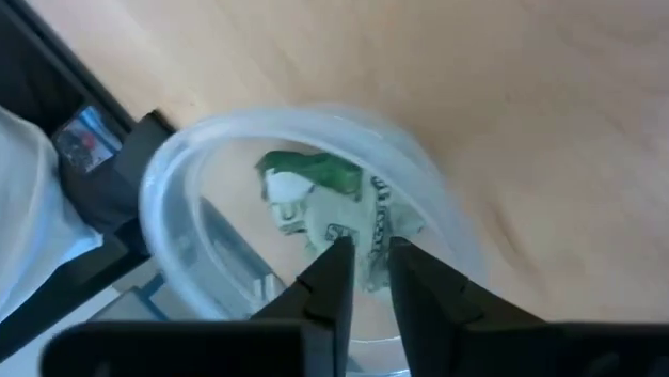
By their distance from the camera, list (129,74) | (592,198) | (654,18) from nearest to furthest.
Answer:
(654,18), (592,198), (129,74)

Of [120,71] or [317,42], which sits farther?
[120,71]

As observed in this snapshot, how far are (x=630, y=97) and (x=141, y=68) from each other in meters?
0.184

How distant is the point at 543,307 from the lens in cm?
14.3

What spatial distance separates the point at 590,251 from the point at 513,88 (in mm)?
68

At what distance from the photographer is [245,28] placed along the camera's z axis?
0.127 meters

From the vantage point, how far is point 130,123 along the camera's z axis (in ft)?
0.586

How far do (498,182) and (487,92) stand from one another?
0.109 feet

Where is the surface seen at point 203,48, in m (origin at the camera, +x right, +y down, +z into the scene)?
(-0.053, -0.056, 0.139)

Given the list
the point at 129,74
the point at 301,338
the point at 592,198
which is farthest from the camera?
the point at 129,74

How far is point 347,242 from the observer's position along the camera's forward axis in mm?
100

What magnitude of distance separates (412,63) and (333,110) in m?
0.033

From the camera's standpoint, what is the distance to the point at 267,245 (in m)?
0.188

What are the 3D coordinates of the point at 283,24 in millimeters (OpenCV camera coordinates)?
(-18, -57, 120)

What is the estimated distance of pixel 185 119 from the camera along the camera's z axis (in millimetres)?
164

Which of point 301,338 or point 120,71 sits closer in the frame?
point 301,338

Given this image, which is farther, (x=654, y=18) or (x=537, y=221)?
(x=537, y=221)

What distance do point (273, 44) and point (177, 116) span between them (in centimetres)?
6.8

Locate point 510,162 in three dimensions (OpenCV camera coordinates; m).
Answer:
(0.060, -0.009, 0.117)

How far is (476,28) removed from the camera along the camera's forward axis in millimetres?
99

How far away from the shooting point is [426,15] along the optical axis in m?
0.102

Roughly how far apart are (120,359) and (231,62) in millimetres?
124

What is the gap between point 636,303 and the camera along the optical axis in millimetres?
126
